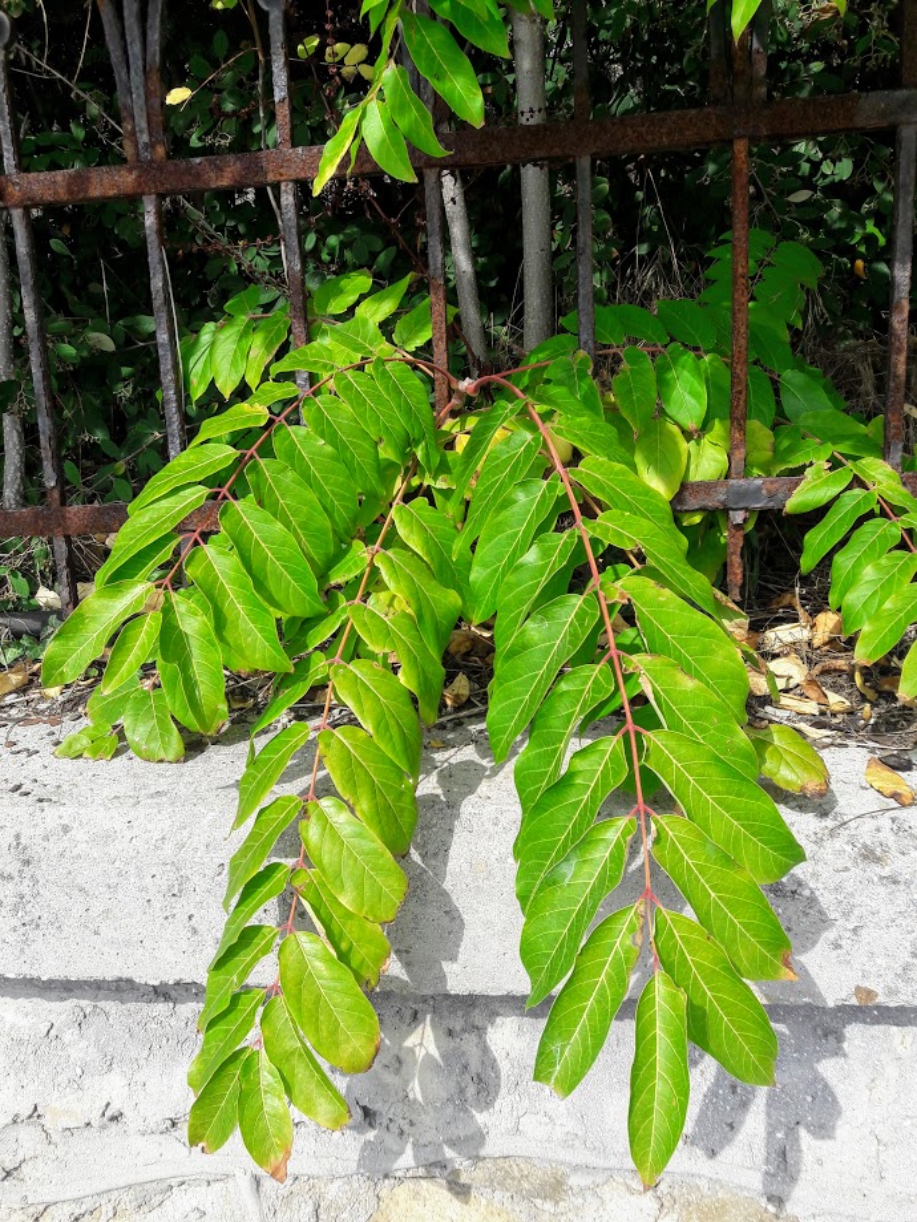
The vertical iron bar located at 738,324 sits 114.5 cm from the camera.
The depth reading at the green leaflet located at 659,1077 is 81.5 cm.
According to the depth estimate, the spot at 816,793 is 105.8 cm from the camera.
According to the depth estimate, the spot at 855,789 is 108.1 cm from the camera.
